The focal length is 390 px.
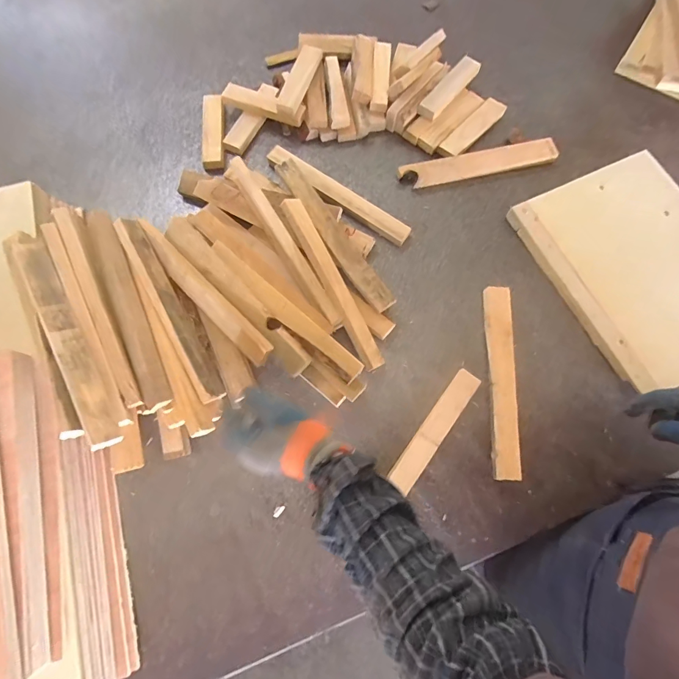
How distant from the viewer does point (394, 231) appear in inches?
25.53

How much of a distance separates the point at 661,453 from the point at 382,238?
54.5cm

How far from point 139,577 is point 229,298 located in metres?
0.399

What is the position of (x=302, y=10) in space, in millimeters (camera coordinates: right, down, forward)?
(-97, -865, 1016)

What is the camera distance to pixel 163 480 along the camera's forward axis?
55.2 cm

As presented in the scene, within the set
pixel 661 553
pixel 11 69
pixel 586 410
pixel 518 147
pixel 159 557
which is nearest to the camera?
pixel 661 553

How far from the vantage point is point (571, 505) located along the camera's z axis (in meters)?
0.555

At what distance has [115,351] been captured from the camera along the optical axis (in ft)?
1.658

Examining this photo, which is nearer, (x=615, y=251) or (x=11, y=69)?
(x=615, y=251)

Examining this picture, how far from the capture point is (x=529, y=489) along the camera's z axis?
22.16 inches

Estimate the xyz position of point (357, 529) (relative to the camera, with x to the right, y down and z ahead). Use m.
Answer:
(0.017, 0.184, 0.374)

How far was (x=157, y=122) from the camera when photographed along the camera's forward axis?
732mm

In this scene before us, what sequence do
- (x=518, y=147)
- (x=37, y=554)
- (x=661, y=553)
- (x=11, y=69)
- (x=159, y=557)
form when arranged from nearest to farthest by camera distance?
(x=661, y=553) < (x=37, y=554) < (x=159, y=557) < (x=518, y=147) < (x=11, y=69)

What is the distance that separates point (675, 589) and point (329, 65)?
0.882 meters

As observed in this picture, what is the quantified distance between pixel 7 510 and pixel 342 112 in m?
0.759

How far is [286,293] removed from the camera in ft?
1.854

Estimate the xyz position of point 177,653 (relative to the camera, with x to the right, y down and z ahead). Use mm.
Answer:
(-210, 408, 503)

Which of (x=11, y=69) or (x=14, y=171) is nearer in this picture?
(x=14, y=171)

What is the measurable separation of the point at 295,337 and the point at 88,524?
36.9 centimetres

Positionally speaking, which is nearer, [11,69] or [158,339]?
[158,339]

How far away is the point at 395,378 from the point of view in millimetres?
596

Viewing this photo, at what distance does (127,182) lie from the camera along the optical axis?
70.2cm

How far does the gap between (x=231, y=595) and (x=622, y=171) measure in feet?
3.002
